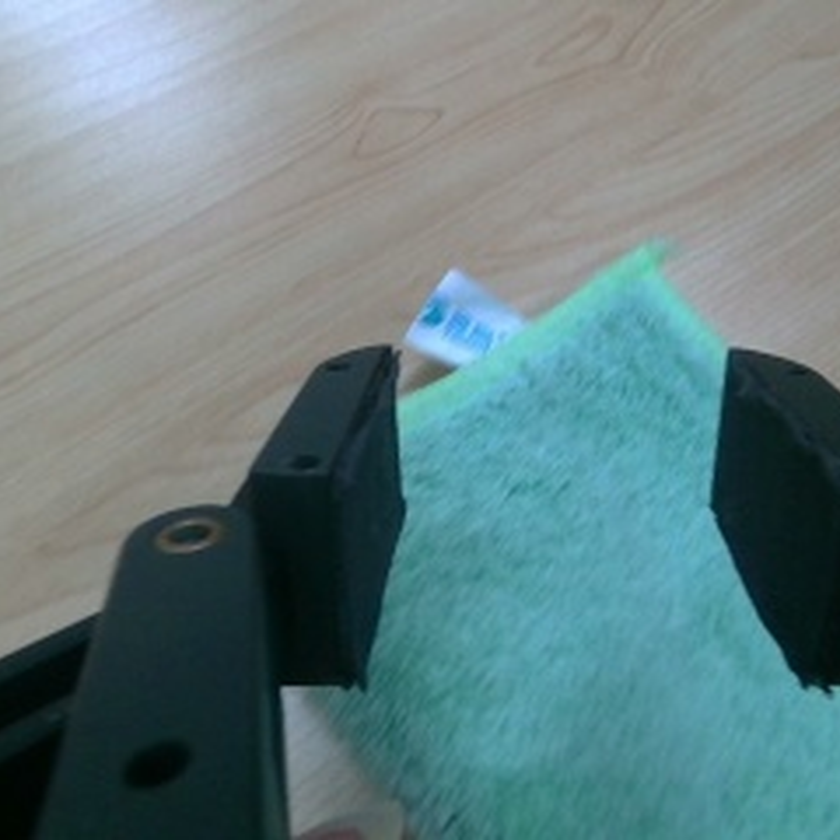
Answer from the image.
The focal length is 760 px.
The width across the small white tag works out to 1.8 cm.
